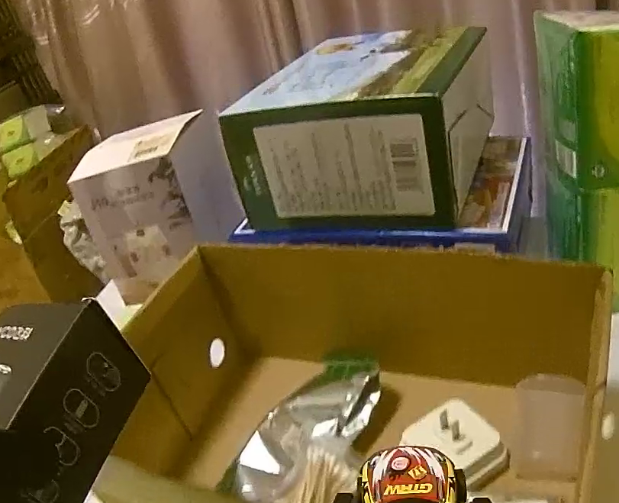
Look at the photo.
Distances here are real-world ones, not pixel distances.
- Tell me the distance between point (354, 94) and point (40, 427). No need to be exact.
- Around 0.36m, point to point.
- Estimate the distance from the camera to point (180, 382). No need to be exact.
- It's roughly 0.46m from the lens.
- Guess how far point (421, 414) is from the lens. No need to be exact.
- It's roughly 0.42m from the lens.
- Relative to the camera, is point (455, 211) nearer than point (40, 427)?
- no
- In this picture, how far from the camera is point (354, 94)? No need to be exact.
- Roughly 0.45m from the viewpoint.
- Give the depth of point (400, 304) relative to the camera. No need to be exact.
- About 0.42m from the camera.
